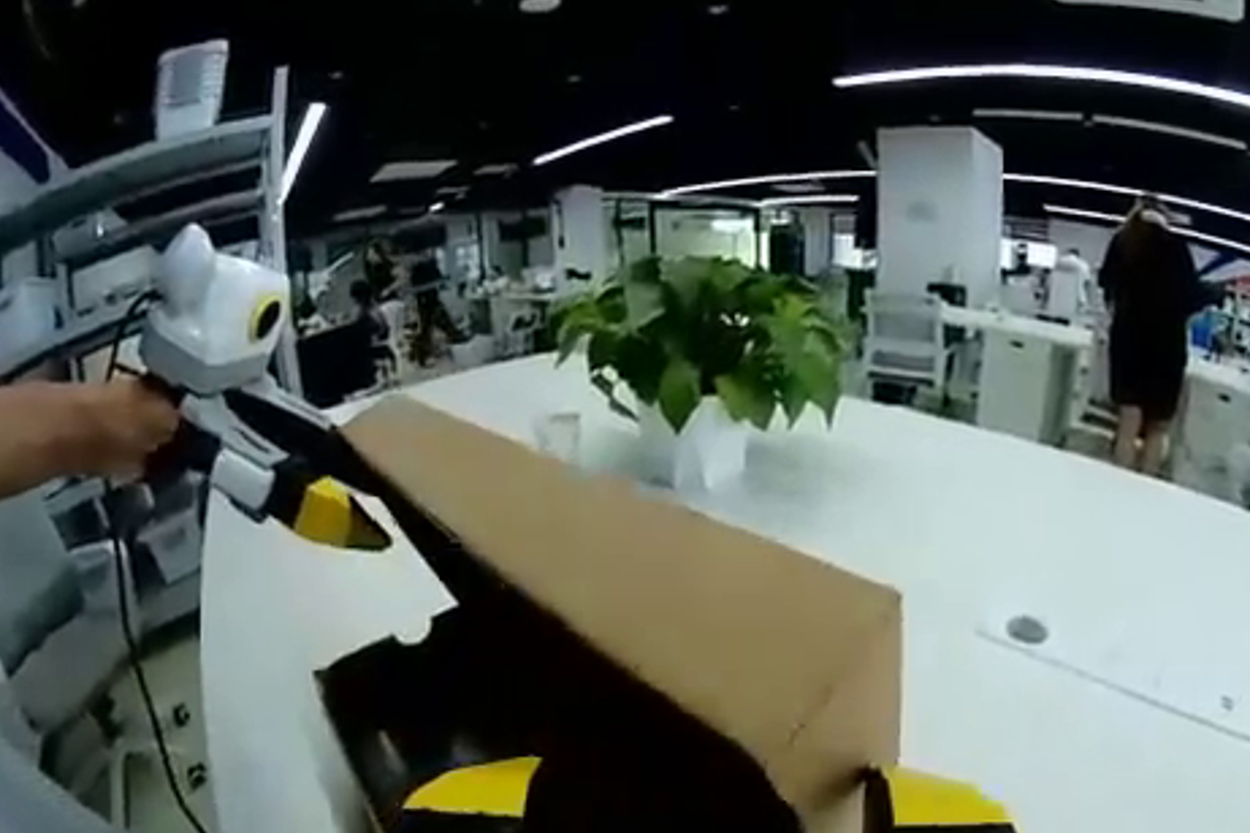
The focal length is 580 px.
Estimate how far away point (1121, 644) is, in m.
0.408
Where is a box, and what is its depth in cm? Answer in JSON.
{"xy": [771, 649], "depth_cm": 9.6}
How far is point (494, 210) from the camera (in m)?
5.766
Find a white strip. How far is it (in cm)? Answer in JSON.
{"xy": [662, 120], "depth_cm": 457.0}
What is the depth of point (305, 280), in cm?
471.8
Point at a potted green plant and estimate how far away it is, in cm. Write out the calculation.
Location: (717, 345)
Opposite edges: (649, 259), (754, 424)
Apparent size = √((754 − 649)² + (424 − 259)²) = 196 px
True size ≈ 22.7 cm
Depth = focal length × true size ÷ apparent size = 580 × 22.7 ÷ 196 = 67.2 cm
